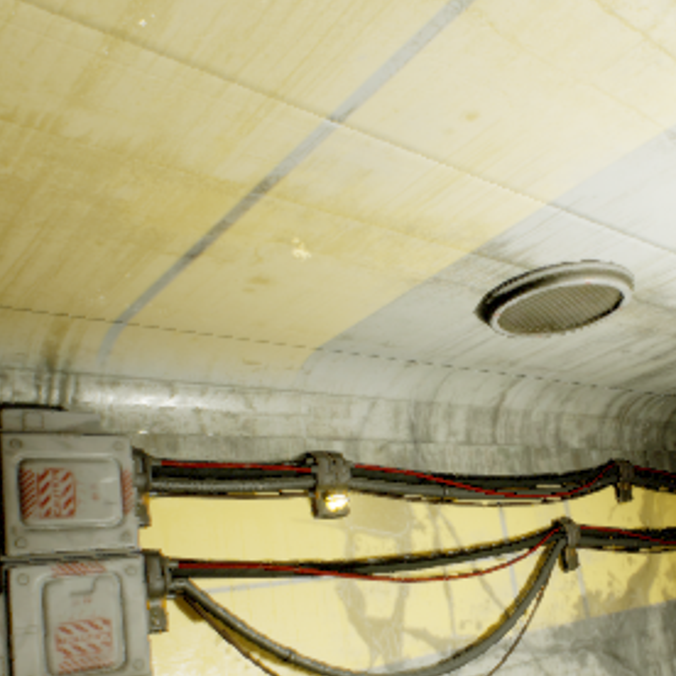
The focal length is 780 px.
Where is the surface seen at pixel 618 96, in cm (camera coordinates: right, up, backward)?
(95, 80, -261)

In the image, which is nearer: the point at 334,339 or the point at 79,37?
the point at 79,37

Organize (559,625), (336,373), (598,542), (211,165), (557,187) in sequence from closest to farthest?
(211,165) → (557,187) → (336,373) → (559,625) → (598,542)

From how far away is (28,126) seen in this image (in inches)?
103

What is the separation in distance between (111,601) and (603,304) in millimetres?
2847

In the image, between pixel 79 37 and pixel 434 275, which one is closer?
pixel 79 37

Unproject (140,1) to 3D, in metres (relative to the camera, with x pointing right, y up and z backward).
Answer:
(-0.44, 0.80, -2.19)

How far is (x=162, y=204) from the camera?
3.05m

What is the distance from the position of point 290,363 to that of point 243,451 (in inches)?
21.8

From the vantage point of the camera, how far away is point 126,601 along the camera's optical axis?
3677 millimetres

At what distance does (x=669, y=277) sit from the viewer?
408cm

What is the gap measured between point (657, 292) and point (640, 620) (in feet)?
10.3

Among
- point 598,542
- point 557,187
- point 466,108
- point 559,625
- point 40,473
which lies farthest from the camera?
point 598,542

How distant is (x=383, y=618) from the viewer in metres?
4.57

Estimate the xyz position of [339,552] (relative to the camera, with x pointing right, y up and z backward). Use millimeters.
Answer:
(23, -1268, -4590)

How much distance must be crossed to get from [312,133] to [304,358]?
2048mm

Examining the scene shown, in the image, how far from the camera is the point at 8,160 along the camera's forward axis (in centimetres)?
276

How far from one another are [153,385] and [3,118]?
1.91m

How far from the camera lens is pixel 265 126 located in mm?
2667

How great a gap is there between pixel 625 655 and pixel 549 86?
4.79 metres

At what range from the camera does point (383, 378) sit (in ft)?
16.4

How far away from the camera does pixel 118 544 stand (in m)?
3.76
